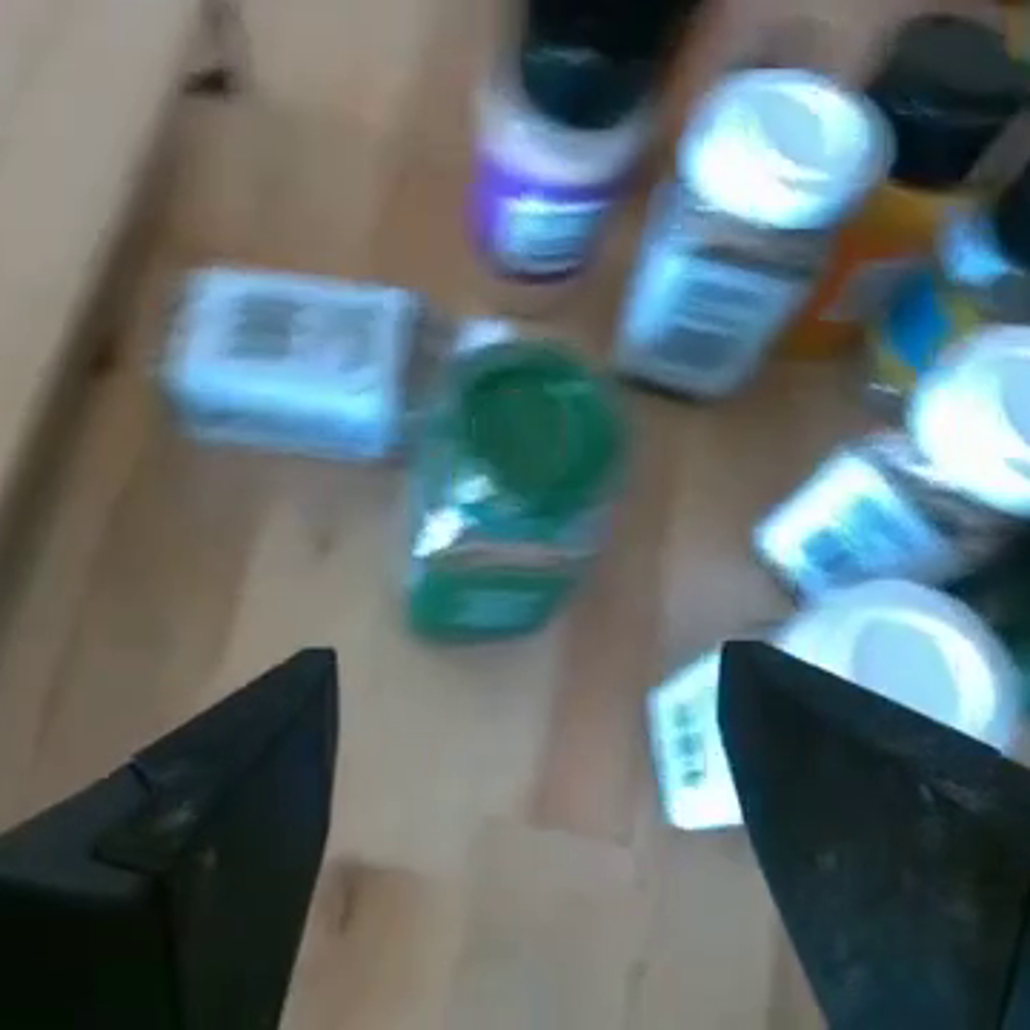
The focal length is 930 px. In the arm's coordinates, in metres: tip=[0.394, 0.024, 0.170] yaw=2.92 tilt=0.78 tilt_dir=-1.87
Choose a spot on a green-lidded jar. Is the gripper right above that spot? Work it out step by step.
Green-lidded jar: at (522, 442)
Where the gripper would land: (429, 841)
Gap right in the picture ≈ 0.014 m
Gap up in the picture ≈ 0.072 m
Picture right, in the arm's axes = (cos(yaw), sin(yaw)) = (cos(2.92), sin(2.92)) = (-0.976, 0.220)
Picture up, in the arm's axes = (-sin(yaw), cos(yaw)) = (-0.220, -0.976)
Move = gap right × picture right + gap up × picture up = 0.014 × (-0.976, 0.220) + 0.072 × (-0.220, -0.976) = (-0.030, -0.067) m
Goal = tip + move = (0.394, 0.024) + (-0.030, -0.067) = (0.364, -0.043) m
Distance to move = √((-0.030)² + (-0.067)²) = 0.073 m
Lined up (within 0.02 m)? 0.073 ≥ 0.02, so no
